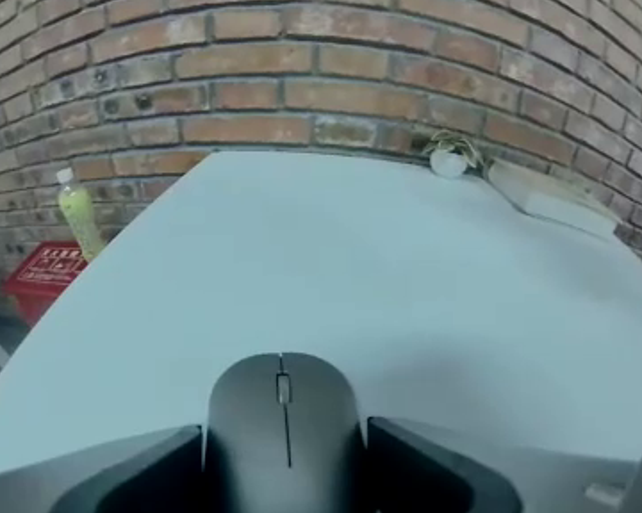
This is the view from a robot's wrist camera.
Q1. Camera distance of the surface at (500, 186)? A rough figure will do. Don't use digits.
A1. Seventeen inches

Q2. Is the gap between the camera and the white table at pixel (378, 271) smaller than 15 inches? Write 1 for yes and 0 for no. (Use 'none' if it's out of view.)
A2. 1

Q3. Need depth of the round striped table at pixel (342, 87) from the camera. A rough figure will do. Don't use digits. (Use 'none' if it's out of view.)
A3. none

